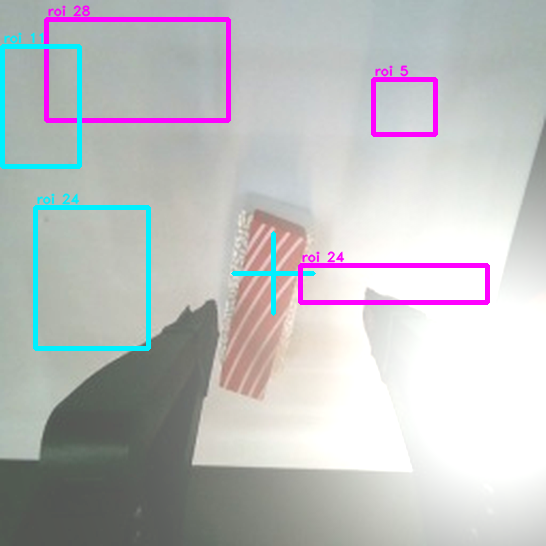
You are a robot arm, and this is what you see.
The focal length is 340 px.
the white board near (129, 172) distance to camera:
18.7 centimeters
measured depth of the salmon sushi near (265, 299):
19.4 centimeters
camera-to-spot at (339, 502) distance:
26.9 centimeters
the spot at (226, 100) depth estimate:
17.1 centimeters
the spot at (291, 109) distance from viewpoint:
17.1 centimeters
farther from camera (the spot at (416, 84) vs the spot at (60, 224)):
The spot at (60, 224)
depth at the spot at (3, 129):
18.2 centimeters
